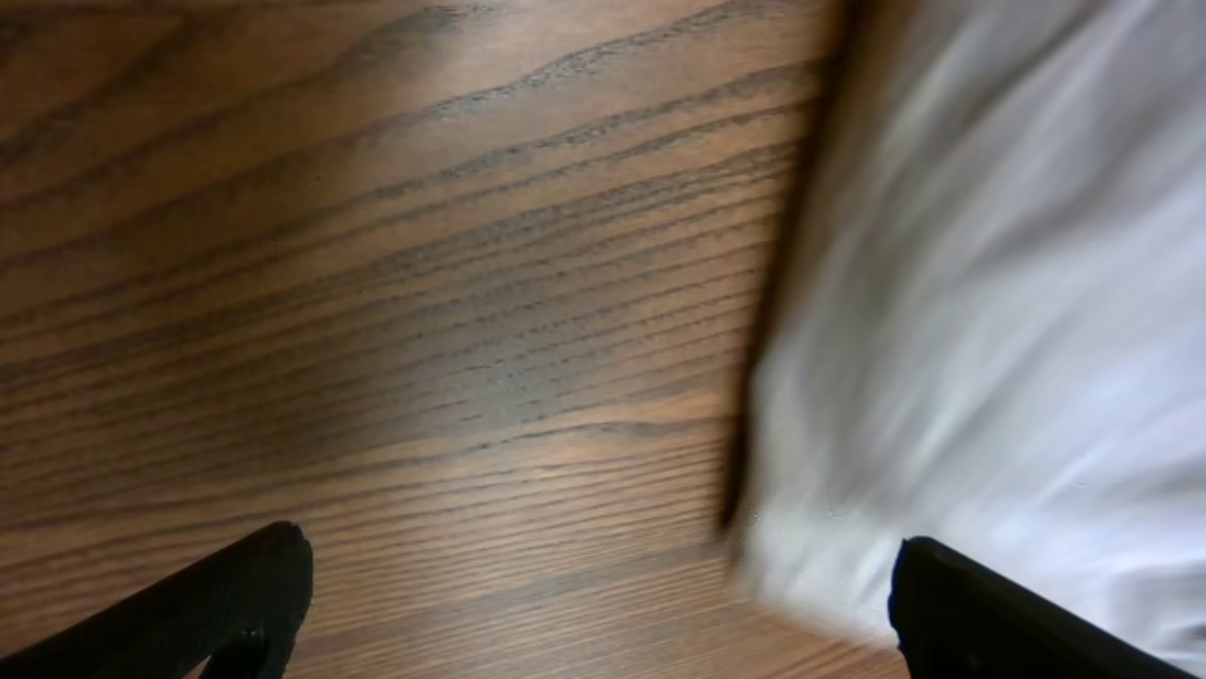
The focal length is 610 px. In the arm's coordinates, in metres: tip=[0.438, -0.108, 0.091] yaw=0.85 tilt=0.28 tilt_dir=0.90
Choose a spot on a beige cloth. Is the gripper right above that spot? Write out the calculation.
Beige cloth: pixel (982, 374)
Where the gripper would land: (509, 317)
Error right in the image ≈ 0.185 m
Error up in the image ≈ -0.042 m
Image right, in the arm's axes = (cos(yaw), sin(yaw)) = (cos(0.85), sin(0.85)) = (0.660, 0.751)
Image up, in the arm's axes = (-sin(yaw), cos(yaw)) = (-0.751, 0.660)
Move = error right × image right + error up × image up = 0.185 × (0.660, 0.751) + (-0.042) × (-0.751, 0.660) = (0.154, 0.111) m
Goal = tip + move = (0.438, -0.108) + (0.154, 0.111) = (0.592, 0.003) m
Distance to move = √(0.154² + 0.111²) = 0.190 m
Lined up (within 0.02 m)? 0.190 ≥ 0.02, so no
